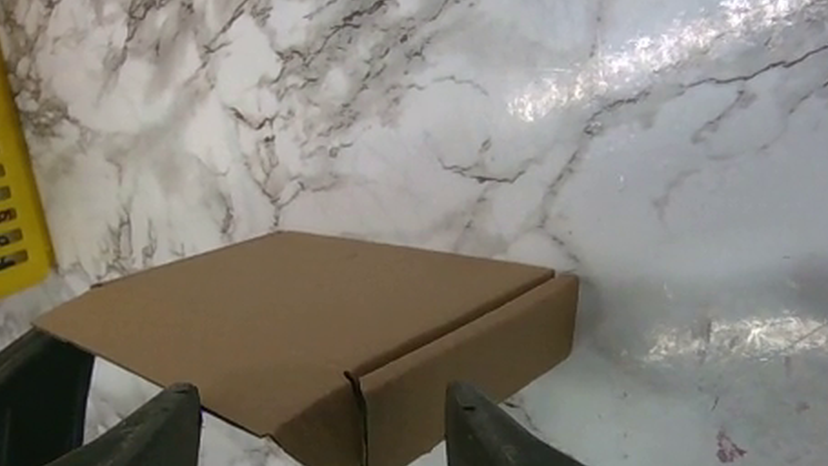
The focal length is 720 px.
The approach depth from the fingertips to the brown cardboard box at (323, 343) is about 2.3 cm.
